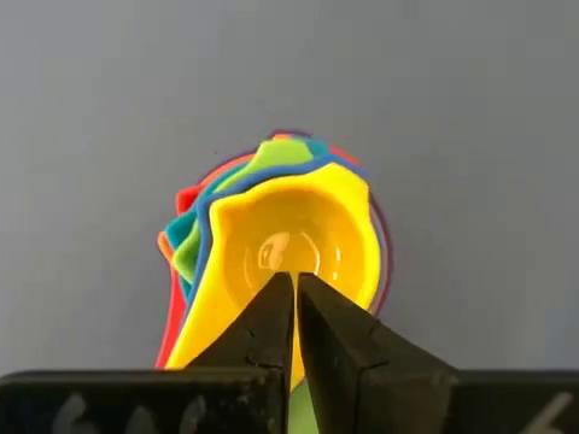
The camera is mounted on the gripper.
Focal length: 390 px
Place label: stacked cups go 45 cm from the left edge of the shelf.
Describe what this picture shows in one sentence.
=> A dark two-fingered gripper is positioned over a nested stack of colourful cups on a plain grey surface.
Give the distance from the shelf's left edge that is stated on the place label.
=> 45 cm
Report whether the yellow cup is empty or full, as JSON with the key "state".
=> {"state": "empty"}
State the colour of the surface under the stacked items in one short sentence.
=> The surface is grey.
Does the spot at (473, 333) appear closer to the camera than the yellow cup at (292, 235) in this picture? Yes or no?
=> no
